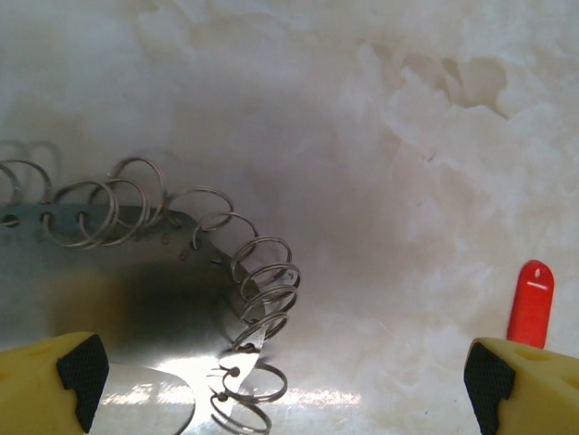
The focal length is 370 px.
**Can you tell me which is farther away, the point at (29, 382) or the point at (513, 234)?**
The point at (513, 234)

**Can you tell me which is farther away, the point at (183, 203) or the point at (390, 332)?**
The point at (390, 332)

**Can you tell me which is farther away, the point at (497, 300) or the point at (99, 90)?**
The point at (497, 300)

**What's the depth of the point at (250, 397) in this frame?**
Approx. 0.136 m

